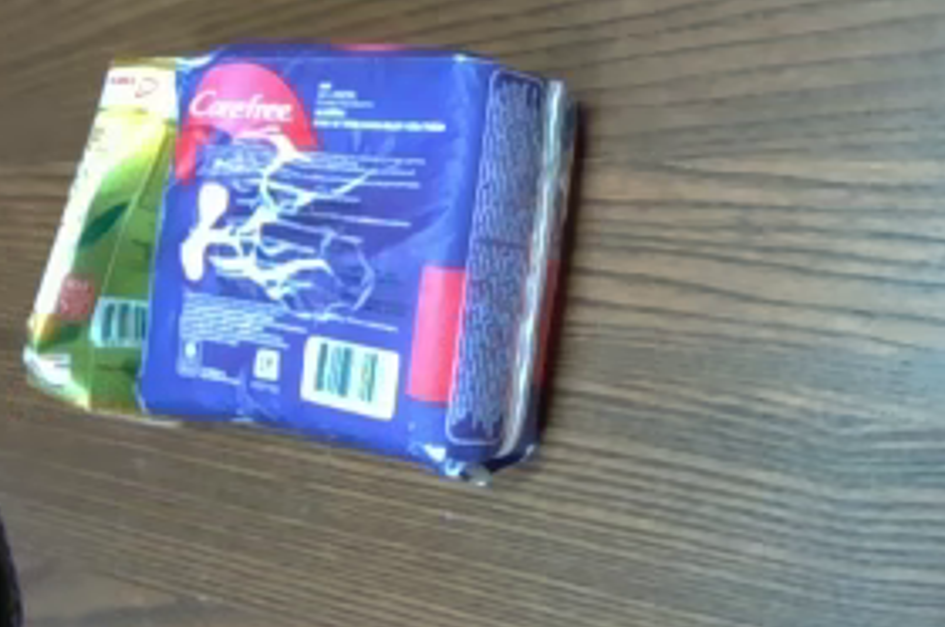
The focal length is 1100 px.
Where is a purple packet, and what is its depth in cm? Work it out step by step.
Location: (369, 160)
Endpoints: (333, 439), (385, 48)
Size in pixels = √((385 - 333)² + (439 - 48)²) = 394 px
Actual size ≈ 11.7 cm
Depth = focal length × actual size / size in pixels = 1100 × 11.7 / 394 = 32.7 cm
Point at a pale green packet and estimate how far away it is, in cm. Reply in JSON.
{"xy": [79, 352], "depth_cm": 37.2}
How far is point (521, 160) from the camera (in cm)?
32.6
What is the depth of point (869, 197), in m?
0.314
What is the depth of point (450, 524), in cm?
35.7
